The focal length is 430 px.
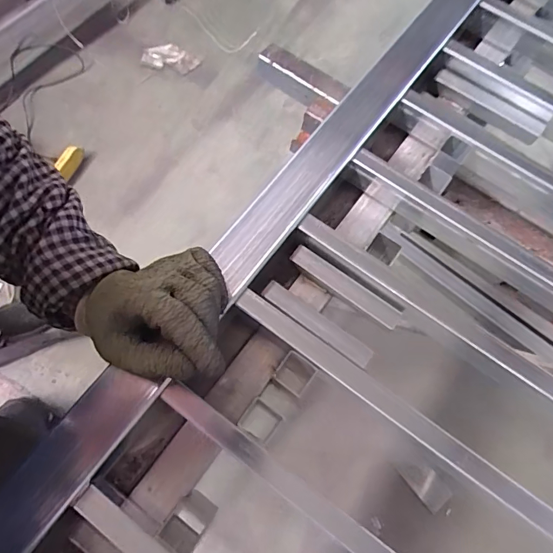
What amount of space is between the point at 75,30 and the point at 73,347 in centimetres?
127.9

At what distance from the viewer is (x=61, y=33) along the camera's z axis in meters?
1.621

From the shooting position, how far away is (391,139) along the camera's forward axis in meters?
0.516

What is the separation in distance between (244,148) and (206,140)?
0.169 metres

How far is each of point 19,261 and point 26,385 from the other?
104.3cm

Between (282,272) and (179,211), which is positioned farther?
(179,211)

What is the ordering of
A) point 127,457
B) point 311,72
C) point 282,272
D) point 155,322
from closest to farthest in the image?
point 155,322, point 127,457, point 282,272, point 311,72

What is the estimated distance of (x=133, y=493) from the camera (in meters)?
0.368

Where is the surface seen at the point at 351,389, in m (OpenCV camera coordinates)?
(0.064, 0.096, 0.363)

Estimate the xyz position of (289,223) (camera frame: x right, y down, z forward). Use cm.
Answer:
(1.2, -5.1, 41.3)

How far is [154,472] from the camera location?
37.6 cm

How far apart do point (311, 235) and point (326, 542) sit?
3.244ft

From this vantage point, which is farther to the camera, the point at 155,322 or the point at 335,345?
the point at 335,345

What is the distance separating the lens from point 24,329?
1263 mm

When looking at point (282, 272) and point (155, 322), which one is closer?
point (155, 322)

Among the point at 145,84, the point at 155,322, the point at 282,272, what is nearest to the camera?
the point at 155,322

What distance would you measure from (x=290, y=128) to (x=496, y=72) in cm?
107.5

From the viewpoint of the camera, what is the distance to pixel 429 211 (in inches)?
17.48

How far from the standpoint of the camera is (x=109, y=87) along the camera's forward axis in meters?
1.635

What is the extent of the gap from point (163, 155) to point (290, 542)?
54.77 inches

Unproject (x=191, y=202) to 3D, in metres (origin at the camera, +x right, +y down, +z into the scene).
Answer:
(-0.340, -0.295, 1.706)

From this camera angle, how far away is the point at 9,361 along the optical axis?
4.078ft

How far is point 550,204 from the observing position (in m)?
0.468
